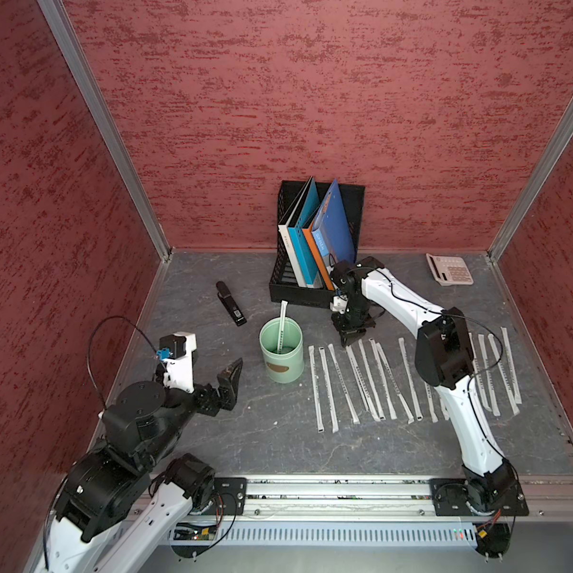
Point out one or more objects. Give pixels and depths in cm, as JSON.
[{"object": "green cup", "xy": [283, 367], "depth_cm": 85.5}, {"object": "fifteenth wrapped straw", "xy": [312, 355], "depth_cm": 97.5}, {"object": "fourteenth wrapped straw", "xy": [327, 385], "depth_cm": 91.8}, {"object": "thirteenth wrapped straw", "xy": [351, 403], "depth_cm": 88.9}, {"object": "seventeenth wrapped straw", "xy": [284, 304], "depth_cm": 85.4}, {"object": "eleventh wrapped straw", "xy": [481, 340], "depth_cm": 100.7}]
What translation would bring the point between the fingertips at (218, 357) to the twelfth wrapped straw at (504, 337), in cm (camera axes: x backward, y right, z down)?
-36.7, 73.6, 1.8
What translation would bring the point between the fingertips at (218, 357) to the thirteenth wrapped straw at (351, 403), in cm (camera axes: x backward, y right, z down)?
-24.3, 27.4, 17.0
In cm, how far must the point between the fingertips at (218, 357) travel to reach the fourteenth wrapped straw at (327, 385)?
36.9
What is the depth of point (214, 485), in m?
0.691
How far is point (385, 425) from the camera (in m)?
0.857
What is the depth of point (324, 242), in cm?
89.4
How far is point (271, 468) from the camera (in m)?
0.795
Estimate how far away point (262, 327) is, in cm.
85.4
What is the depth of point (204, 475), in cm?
66.0
